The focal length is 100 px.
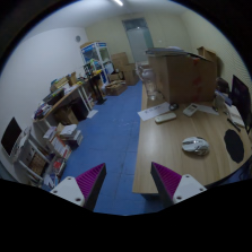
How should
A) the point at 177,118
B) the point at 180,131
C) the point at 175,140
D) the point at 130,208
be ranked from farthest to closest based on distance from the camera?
the point at 130,208 → the point at 177,118 → the point at 180,131 → the point at 175,140

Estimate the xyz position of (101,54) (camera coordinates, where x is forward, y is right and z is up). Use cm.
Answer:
(288.6, -92.3, 265.7)

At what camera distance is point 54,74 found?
5.502ft

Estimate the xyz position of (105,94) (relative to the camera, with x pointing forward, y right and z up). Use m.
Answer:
(2.862, -0.617, 0.963)

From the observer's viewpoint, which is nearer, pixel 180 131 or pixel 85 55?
pixel 180 131

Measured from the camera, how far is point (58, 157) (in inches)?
51.28

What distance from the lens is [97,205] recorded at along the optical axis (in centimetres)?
77.2

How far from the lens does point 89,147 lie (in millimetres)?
1461

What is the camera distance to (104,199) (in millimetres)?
824

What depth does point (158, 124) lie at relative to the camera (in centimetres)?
47.4

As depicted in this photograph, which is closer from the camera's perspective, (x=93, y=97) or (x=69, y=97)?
(x=69, y=97)

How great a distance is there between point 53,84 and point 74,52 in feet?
5.17

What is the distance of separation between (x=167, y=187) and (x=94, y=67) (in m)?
3.43

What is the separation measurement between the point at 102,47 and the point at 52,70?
200.7 centimetres

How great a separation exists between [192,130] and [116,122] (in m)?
1.46

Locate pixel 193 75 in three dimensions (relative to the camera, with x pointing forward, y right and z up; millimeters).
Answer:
(413, 396, 297)

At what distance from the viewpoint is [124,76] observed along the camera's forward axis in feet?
9.36

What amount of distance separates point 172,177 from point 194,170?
261 millimetres

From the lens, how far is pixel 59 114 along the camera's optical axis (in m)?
1.70

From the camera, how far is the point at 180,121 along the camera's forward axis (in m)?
0.45

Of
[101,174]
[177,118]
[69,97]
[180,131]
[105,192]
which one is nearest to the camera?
[101,174]

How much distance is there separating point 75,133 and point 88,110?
3.232 feet

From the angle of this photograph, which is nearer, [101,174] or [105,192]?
[101,174]
